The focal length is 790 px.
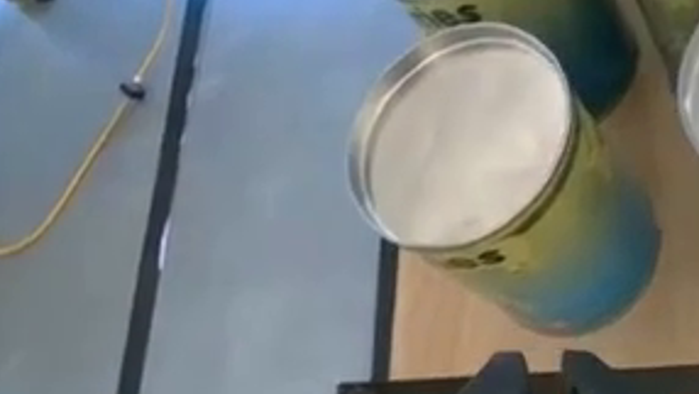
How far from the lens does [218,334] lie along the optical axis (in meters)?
1.726

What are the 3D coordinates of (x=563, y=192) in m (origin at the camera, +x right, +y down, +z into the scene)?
(0.057, -0.001, 0.204)

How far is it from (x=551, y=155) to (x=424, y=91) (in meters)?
0.047

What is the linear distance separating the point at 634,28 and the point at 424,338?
150 mm

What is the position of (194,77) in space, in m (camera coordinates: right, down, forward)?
(-0.387, -0.303, 2.135)

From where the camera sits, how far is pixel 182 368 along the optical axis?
1.745 metres

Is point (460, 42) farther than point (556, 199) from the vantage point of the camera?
Yes

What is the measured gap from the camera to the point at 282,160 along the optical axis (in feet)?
6.014

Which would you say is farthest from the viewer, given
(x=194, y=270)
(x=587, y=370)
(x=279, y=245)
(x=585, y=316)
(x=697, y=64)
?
(x=194, y=270)

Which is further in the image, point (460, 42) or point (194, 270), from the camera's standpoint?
point (194, 270)

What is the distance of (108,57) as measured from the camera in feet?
7.841

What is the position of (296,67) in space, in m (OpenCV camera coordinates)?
(-0.115, -0.303, 1.936)

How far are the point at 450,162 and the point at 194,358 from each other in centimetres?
160.1

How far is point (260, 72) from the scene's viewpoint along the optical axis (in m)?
2.001

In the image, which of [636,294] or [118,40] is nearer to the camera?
[636,294]

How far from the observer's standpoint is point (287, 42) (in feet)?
6.550

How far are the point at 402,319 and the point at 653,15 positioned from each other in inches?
5.84

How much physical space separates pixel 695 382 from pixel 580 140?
7.9 centimetres

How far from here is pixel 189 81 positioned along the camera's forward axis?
213.7 centimetres

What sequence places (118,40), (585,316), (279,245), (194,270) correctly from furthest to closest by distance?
(118,40) → (194,270) → (279,245) → (585,316)

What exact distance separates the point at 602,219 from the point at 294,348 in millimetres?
1415

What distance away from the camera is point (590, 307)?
25.0 cm

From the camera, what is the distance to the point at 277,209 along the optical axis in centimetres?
178.1
